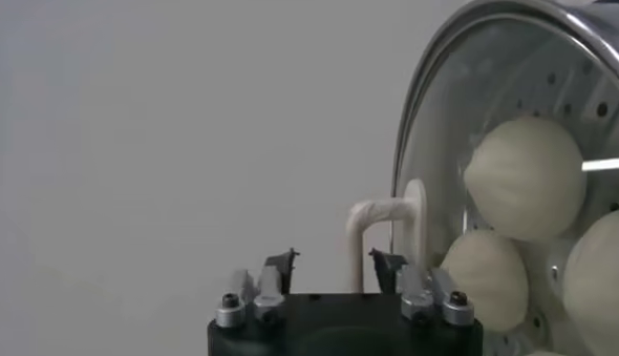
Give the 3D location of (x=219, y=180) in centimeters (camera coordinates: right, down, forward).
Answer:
(-14.4, 0.3, 55.8)

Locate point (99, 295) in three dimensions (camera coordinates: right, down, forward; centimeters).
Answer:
(-32.5, 18.1, 53.4)

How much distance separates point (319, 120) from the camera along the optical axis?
569mm

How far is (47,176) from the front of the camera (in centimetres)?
54.6

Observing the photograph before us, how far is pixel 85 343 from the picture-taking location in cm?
52.7

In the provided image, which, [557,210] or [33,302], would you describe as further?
[33,302]

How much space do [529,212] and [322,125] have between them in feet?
1.28

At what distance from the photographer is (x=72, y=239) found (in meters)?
0.54

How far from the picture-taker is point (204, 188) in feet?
1.82

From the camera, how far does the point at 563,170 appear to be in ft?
0.67

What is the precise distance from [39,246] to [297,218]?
0.40m

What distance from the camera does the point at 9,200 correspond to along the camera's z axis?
542mm

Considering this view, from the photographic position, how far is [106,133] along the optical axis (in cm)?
55.3

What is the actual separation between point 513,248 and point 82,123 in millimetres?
612

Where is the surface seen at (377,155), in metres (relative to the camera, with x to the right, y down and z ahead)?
(0.112, -0.036, 0.568)

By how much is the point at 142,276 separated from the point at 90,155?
207mm

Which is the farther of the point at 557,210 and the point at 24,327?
the point at 24,327

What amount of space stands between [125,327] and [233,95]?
1.313 feet

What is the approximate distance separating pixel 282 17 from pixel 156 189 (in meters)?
0.35

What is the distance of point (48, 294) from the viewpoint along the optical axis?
530 millimetres

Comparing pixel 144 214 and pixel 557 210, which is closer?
pixel 557 210
